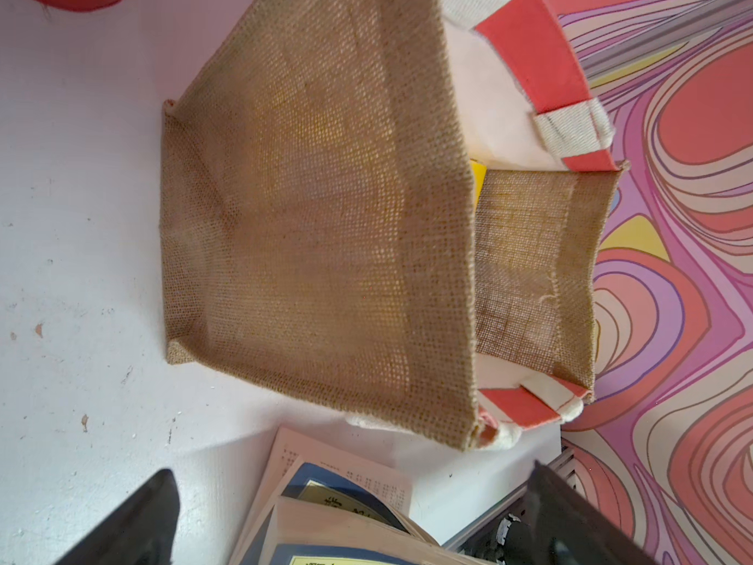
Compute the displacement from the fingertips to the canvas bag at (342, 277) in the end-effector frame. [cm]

Left: 0.3 centimetres, up: 1.8 centimetres, forward: 8.0 centimetres.

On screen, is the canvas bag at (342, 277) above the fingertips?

Yes.

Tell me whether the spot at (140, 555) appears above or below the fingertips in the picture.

Below.

